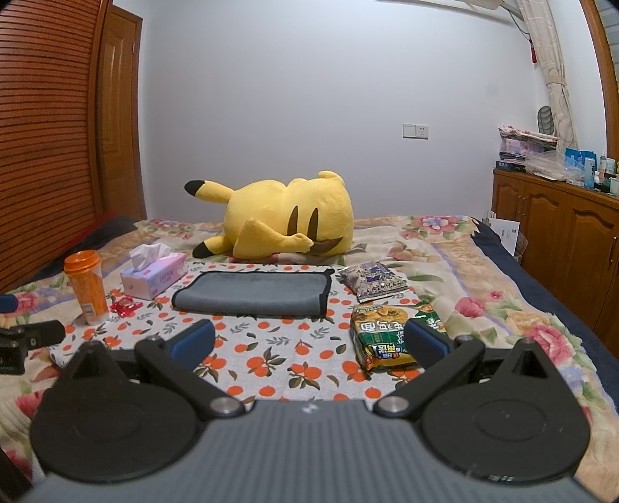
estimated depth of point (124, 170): 1.7 m
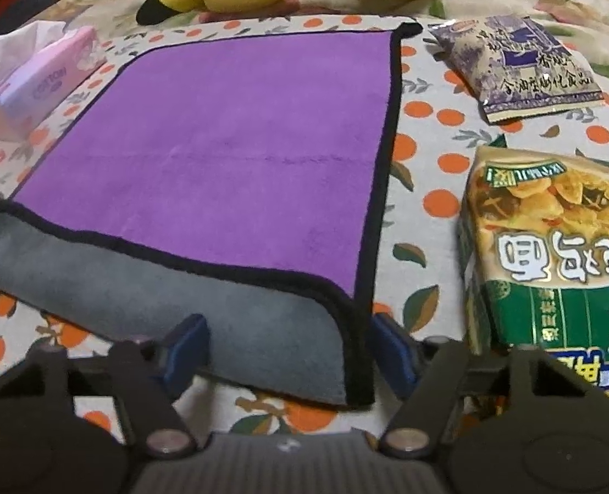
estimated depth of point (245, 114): 0.3 m
